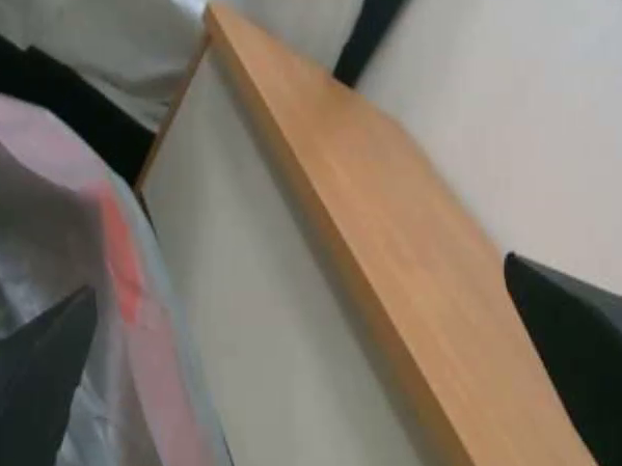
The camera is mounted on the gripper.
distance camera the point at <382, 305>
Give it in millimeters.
289 millimeters.
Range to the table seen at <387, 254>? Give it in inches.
13.6 inches.
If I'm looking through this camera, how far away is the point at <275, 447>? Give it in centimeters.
35.3 centimeters.
